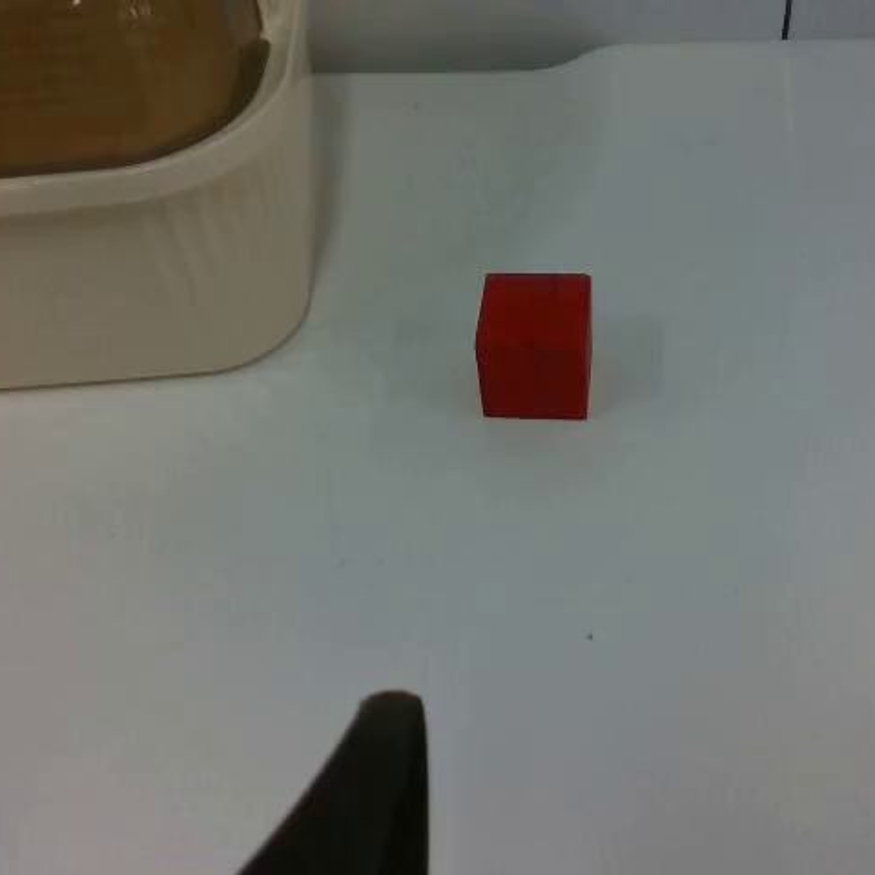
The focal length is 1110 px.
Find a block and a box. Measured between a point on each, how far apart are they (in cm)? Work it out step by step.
Block: at (536, 343), depth ≈ 47.5 cm
Box: at (104, 254), depth ≈ 48.4 cm
Difference in the image plane ≈ 19.1 cm
Depth difference = 48.4 − 47.5 = 0.9 cm
Distance = √(difference in the image plane² + depth difference²) = √(19.1² + 0.9²) = 19.1 cm
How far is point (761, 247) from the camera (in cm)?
57.9
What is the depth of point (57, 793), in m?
0.414
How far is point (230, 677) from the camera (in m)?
0.440
